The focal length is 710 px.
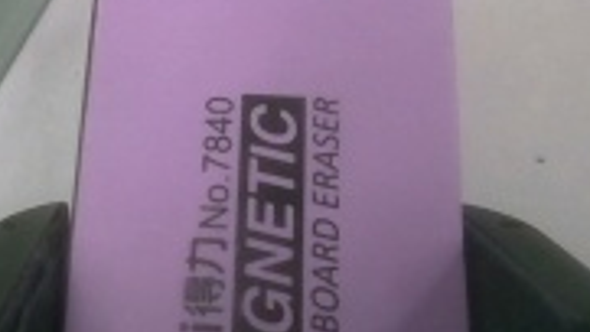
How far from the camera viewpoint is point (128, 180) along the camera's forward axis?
0.080 m

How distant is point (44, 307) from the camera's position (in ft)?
0.241

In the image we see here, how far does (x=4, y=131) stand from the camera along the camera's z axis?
4.68 inches

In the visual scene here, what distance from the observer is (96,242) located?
0.257 feet

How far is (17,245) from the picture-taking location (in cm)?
7.9

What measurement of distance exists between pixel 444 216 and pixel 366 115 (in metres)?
0.015

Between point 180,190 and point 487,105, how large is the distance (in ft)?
0.235

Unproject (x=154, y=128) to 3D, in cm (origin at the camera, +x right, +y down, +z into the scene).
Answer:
(-1.7, -0.4, 8.2)

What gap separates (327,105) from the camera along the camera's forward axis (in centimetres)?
8.6

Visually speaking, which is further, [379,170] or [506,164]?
[506,164]

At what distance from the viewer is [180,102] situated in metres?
0.083

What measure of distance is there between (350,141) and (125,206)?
0.028m

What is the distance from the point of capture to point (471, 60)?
13.6cm

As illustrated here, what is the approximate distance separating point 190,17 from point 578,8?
8.7cm

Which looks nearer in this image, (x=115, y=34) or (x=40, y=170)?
(x=115, y=34)

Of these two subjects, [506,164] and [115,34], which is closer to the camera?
[115,34]

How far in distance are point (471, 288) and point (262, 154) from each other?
0.096 ft

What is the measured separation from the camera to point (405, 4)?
0.302 feet

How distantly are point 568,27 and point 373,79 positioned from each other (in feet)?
0.225

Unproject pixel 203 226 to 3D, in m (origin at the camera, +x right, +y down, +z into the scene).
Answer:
(-0.011, 0.007, 0.080)

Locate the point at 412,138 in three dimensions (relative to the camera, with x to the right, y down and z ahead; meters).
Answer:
(0.014, -0.003, 0.088)
